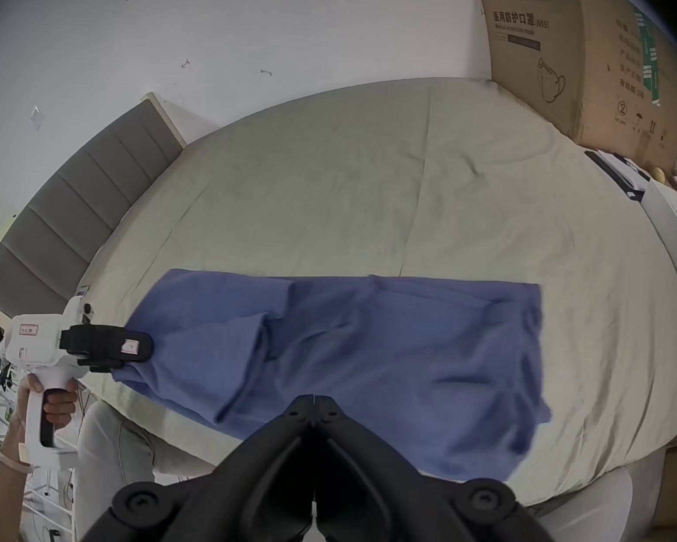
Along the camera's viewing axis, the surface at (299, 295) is 0.263 m out.
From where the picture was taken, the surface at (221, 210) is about 0.446 m away.
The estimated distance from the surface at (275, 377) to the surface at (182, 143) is 1.375 m.
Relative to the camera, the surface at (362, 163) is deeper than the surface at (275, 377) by 0.204 m.
